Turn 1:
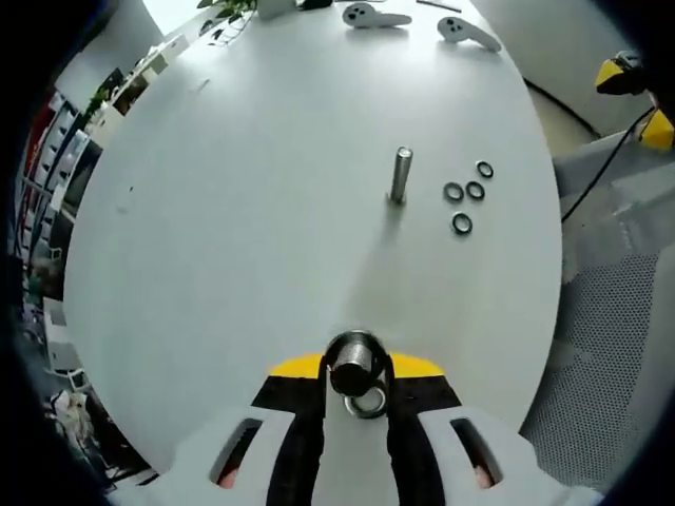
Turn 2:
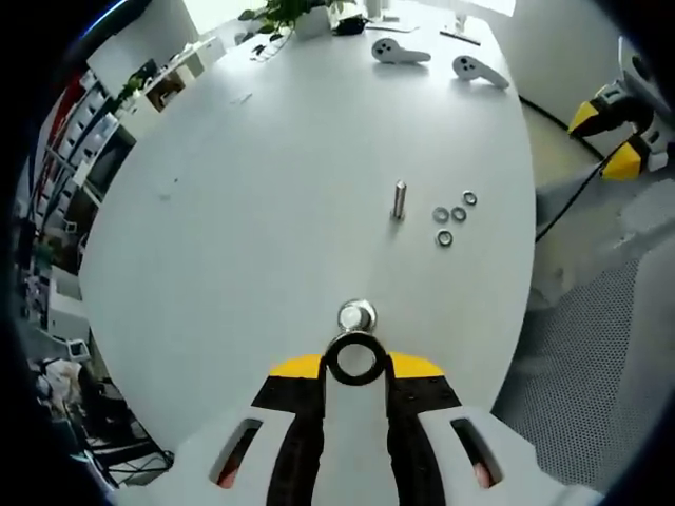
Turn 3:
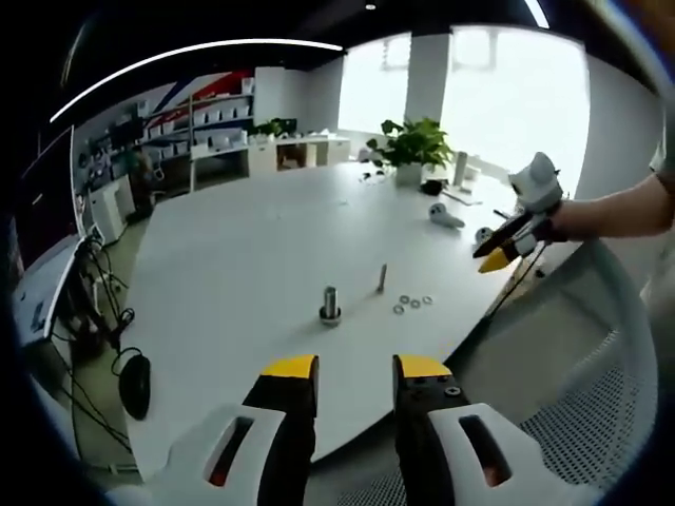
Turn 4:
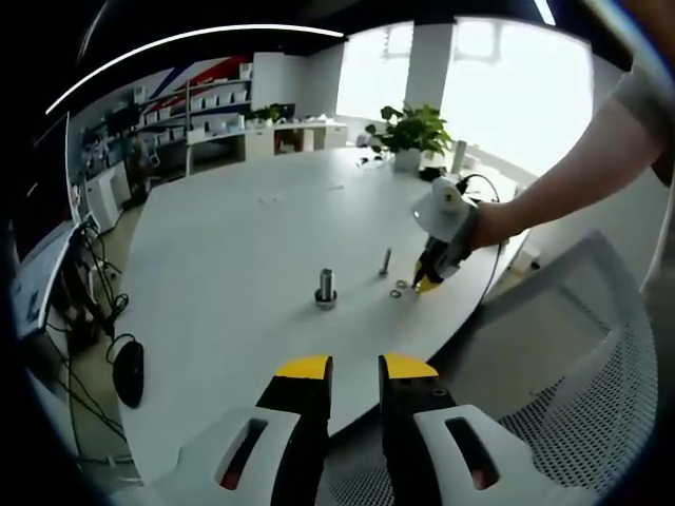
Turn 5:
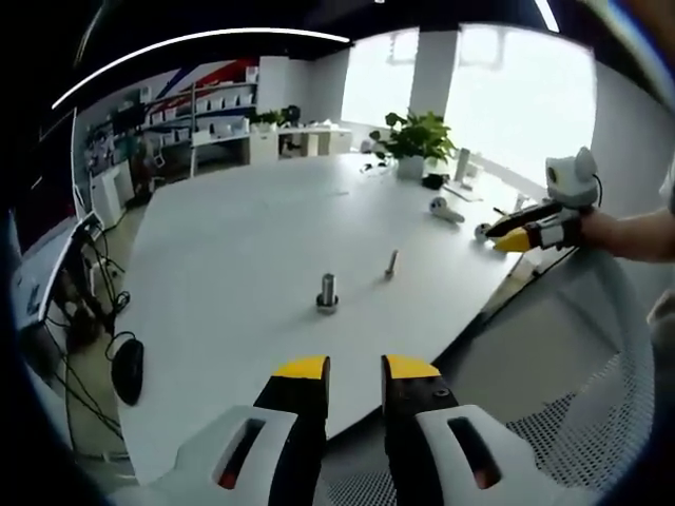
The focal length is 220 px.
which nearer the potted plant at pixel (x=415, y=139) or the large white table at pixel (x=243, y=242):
large white table
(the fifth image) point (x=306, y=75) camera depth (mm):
4430
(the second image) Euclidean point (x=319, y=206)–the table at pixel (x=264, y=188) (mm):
87
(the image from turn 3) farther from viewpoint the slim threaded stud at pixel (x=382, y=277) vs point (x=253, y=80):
point (x=253, y=80)
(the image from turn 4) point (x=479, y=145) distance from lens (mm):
2285
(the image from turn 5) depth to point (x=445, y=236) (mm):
604
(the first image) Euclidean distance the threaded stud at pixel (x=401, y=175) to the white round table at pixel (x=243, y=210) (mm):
141
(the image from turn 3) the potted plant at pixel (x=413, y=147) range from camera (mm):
913
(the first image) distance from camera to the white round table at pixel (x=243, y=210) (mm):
184
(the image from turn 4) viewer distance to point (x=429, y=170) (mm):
963
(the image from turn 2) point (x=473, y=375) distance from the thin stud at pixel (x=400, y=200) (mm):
193
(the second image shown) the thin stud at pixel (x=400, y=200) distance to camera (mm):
202
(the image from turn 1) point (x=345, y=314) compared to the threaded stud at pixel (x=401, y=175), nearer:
threaded stud at pixel (x=401, y=175)
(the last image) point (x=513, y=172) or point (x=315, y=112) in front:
point (x=513, y=172)
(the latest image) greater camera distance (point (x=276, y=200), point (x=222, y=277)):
point (x=276, y=200)
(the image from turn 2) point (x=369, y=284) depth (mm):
223
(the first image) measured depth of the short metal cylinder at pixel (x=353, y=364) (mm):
85
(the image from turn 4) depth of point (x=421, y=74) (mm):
2454
